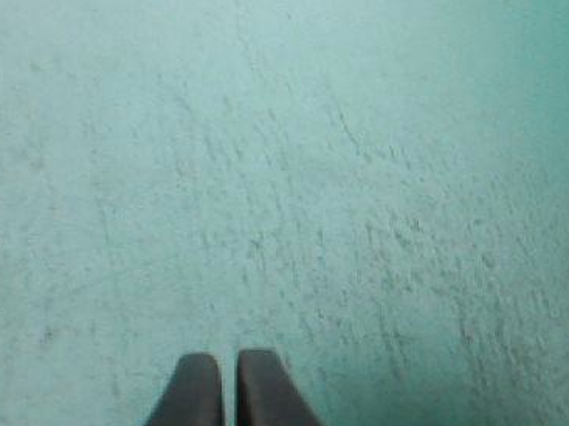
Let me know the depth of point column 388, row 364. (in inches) 14.7 in
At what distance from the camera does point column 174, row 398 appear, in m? 0.099 m
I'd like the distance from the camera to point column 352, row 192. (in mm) 416 mm
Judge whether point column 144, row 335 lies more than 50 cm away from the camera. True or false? false
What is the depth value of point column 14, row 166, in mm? 327 mm
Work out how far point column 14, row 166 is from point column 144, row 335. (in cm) 9.4 cm
